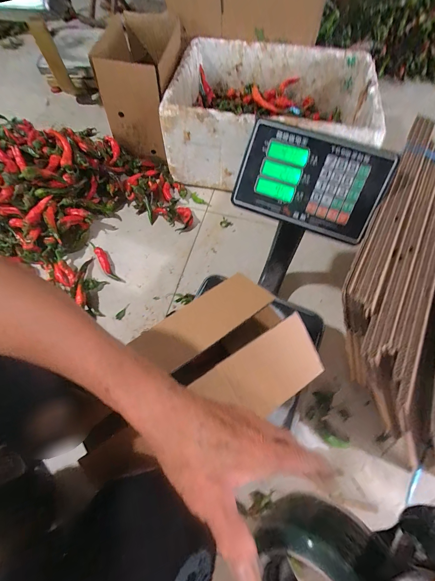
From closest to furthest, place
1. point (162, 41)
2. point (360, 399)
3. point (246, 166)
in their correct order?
1. point (246, 166)
2. point (360, 399)
3. point (162, 41)

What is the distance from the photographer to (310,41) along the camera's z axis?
0.855m

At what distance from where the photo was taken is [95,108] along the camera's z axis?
1185 millimetres

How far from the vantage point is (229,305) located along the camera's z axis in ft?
1.367

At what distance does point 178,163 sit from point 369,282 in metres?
0.708

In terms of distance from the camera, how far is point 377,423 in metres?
0.593

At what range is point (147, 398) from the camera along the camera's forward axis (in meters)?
0.188

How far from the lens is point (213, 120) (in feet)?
2.329

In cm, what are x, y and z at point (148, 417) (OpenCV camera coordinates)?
(-4.6, 8.5, 18.4)

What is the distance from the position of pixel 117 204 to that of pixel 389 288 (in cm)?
81.2

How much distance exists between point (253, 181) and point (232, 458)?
0.439 meters

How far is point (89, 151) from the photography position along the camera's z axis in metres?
0.877

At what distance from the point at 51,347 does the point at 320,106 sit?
1.162 meters

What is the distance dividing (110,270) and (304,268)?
0.547 m

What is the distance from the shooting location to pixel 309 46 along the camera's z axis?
2.791 feet

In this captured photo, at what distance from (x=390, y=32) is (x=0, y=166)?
1594 mm

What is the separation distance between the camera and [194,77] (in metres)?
0.913

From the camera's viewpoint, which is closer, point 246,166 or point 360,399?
point 246,166

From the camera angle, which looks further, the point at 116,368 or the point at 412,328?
the point at 412,328

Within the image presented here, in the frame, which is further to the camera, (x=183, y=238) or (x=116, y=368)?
(x=183, y=238)

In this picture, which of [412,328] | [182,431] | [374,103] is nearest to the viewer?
[182,431]

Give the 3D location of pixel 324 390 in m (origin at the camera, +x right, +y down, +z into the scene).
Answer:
(0.241, 0.225, 0.619)

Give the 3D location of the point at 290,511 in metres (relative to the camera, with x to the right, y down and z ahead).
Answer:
(0.062, 0.188, 0.234)
